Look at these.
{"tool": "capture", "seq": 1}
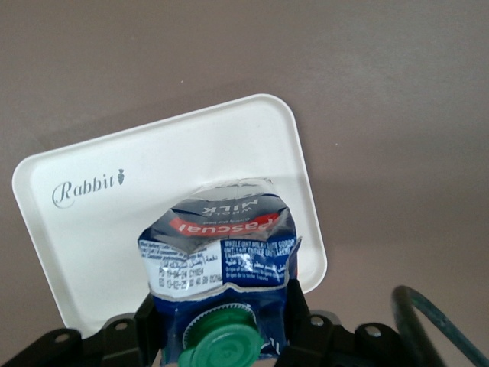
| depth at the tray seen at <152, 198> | 31.3cm |
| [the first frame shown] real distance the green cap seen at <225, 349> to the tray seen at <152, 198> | 22.3cm |
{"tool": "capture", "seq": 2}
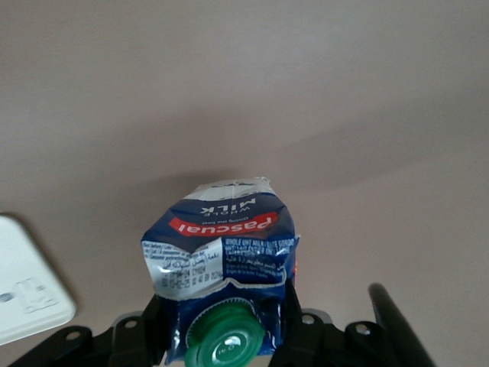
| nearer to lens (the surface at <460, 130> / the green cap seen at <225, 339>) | the green cap seen at <225, 339> |
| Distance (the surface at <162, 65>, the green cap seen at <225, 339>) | 36.5cm |
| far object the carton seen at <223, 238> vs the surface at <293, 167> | the surface at <293, 167> |
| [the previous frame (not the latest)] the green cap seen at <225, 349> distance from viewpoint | 11.6cm |
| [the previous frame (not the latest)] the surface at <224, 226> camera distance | 13.8cm |
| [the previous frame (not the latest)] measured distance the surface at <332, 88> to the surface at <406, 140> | 9.7cm |
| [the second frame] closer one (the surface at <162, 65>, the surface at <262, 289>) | the surface at <262, 289> |
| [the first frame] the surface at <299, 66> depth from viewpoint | 29.9cm |
